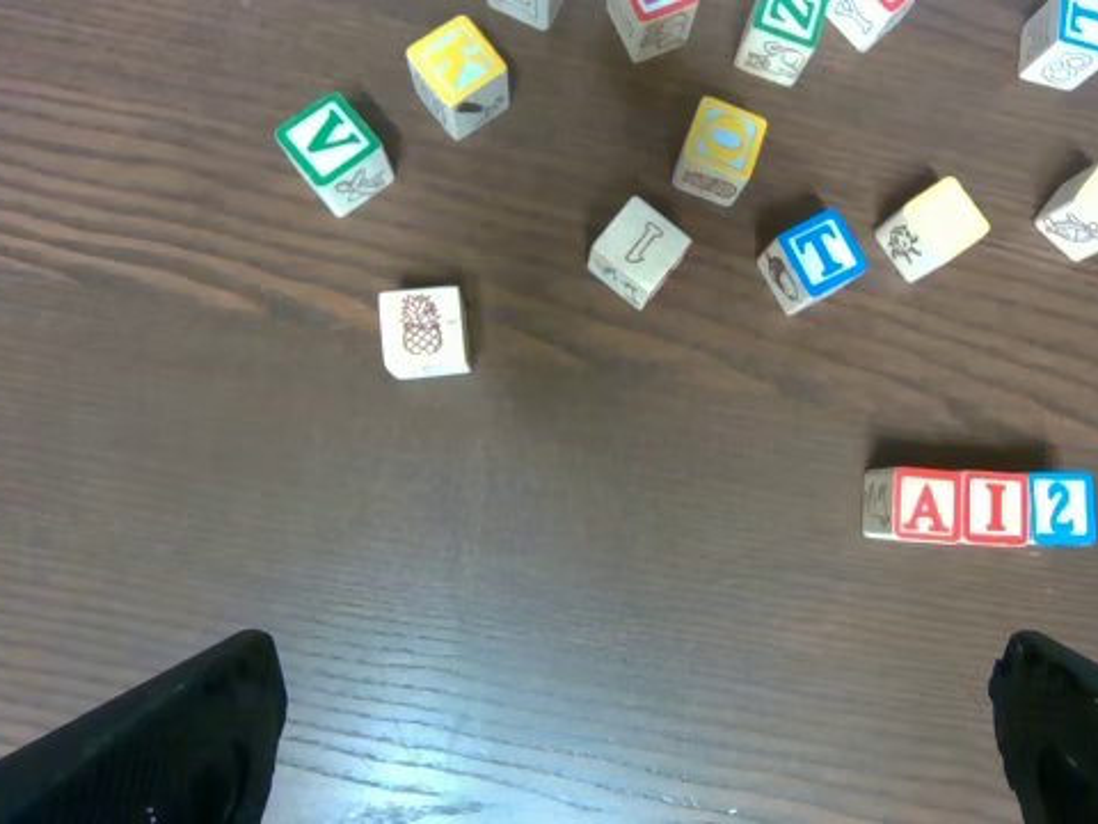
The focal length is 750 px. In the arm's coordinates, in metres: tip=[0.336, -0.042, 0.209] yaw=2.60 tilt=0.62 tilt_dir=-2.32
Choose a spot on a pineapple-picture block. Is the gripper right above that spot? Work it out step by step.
Pineapple-picture block: pixel (422, 312)
Going straight down, the gripper lands at: (549, 572)
Error right in the picture ≈ -0.053 m
Error up in the picture ≈ 0.099 m
Picture right, in the arm's axes = (cos(yaw), sin(yaw)) = (cos(2.60), sin(2.60)) = (-0.857, 0.516)
Picture up, in the arm's axes = (-sin(yaw), cos(yaw)) = (-0.516, -0.857)
Move = error right × picture right + error up × picture up = -0.053 × (-0.857, 0.516) + 0.099 × (-0.516, -0.857) = (-0.006, -0.112) m
New position = tip + move = (0.336, -0.042) + (-0.006, -0.112) = (0.330, -0.154) m
Length of the move = √((-0.006)² + (-0.112)²) = 0.112 m
Lined up (within 0.02 m)? 0.112 ≥ 0.02, so no
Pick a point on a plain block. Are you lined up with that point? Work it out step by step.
Plain block: pixel (1092, 216)
Going straight down, the gripper lands at: (549, 572)
Error right in the picture ≈ 0.234 m
Error up in the picture ≈ 0.158 m
Picture right, in the arm's axes = (cos(yaw), sin(yaw)) = (cos(2.60), sin(2.60)) = (-0.857, 0.516)
Picture up, in the arm's axes = (-sin(yaw), cos(yaw)) = (-0.516, -0.857)
Move = error right × picture right + error up × picture up = 0.234 × (-0.857, 0.516) + 0.158 × (-0.516, -0.857) = (-0.282, -0.015) m
New position = tip + move = (0.336, -0.042) + (-0.282, -0.015) = (0.054, -0.057) m
Length of the move = √((-0.282)² + (-0.015)²) = 0.282 m
Lined up (within 0.02 m)? 0.282 ≥ 0.02, so no
